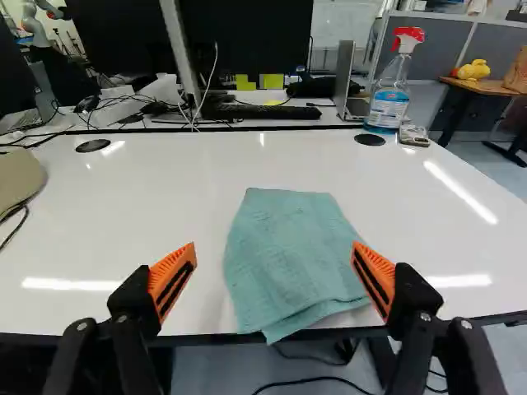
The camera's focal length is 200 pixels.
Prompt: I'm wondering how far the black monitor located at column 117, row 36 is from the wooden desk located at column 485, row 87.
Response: Around 292.8 centimetres, point to point.

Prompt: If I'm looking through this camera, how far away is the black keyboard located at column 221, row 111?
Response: The camera is 71.3 centimetres from the black keyboard located at column 221, row 111.

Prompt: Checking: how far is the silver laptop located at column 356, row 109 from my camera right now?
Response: Depth: 73.5 centimetres.

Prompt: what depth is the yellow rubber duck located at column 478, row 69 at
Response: Maybe 194.0 centimetres.

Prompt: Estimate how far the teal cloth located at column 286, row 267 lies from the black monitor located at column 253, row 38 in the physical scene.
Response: My estimate is 57.9 centimetres.

